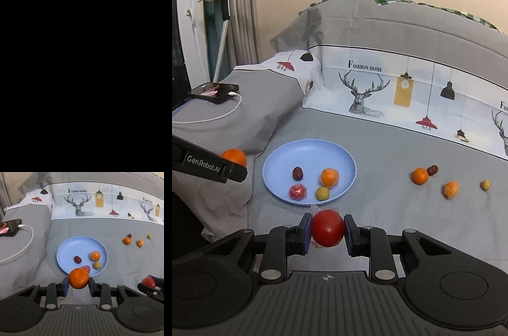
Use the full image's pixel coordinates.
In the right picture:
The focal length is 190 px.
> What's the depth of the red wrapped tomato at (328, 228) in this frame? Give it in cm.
12.2
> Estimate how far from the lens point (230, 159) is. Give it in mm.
184
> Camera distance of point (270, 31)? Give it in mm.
844
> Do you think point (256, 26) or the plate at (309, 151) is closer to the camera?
plate at (309, 151)
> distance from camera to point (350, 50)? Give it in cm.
61.8
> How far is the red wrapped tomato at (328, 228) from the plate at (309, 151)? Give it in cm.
35.1
